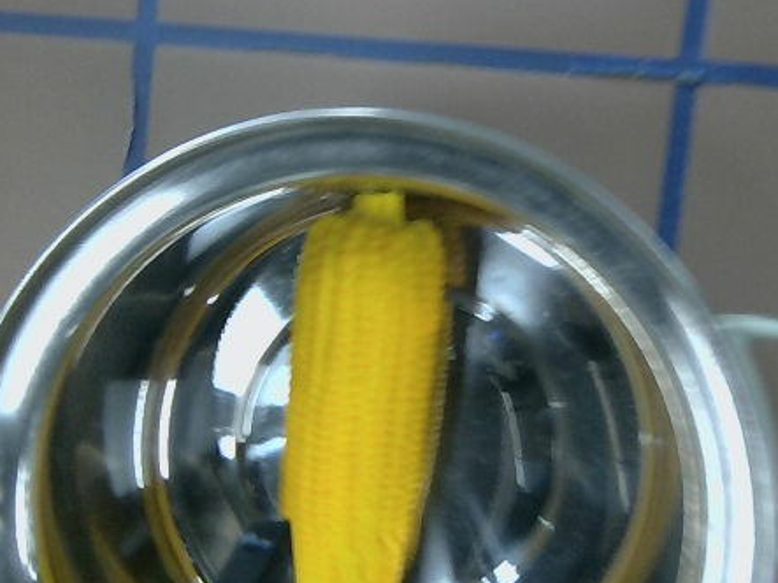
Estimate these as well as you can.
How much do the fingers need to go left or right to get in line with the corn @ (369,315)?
left: 0.048 metres
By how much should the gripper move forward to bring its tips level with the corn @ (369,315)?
approx. 0.112 metres
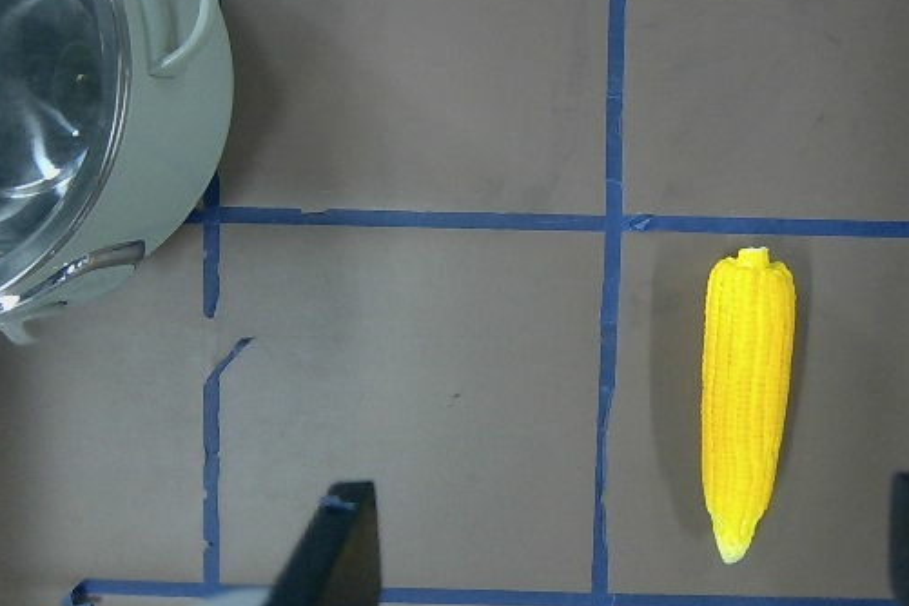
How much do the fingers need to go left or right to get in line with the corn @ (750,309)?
right: 0.087 metres
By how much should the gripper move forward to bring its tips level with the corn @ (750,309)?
approx. 0.306 metres
